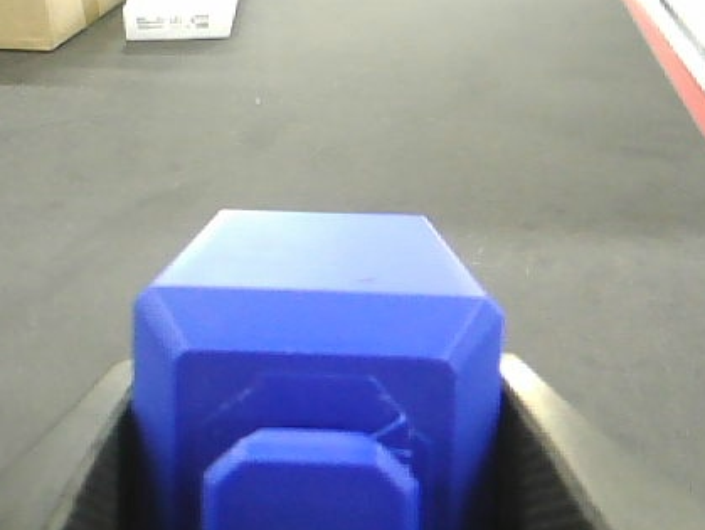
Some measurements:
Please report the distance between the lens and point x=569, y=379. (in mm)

526 mm

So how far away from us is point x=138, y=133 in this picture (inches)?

32.8 in

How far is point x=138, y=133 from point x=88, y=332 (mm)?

328 mm

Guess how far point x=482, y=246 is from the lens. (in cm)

65.3 cm

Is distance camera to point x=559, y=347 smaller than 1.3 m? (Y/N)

Y

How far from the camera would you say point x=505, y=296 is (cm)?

59.9 cm

